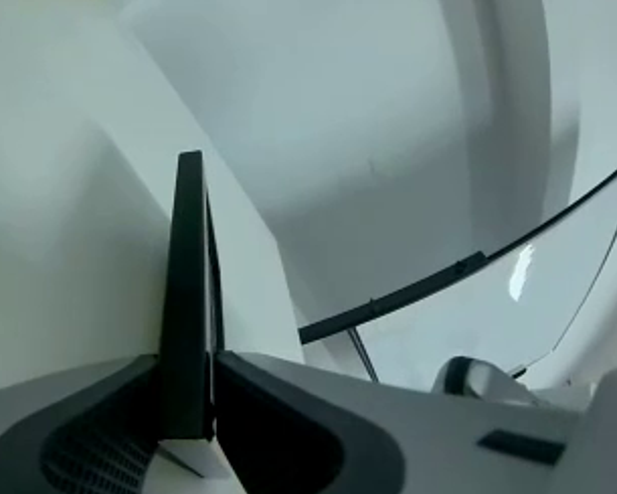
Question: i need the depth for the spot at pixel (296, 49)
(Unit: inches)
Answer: 21.1 inches

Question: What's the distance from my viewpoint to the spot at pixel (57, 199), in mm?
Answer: 102 millimeters

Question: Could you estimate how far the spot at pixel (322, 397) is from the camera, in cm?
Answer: 7.5 centimeters

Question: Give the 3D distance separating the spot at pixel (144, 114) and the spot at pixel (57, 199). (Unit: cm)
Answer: 17.5 centimeters

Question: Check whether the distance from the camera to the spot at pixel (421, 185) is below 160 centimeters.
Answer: yes

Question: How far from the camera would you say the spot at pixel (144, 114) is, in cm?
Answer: 23.7 centimeters

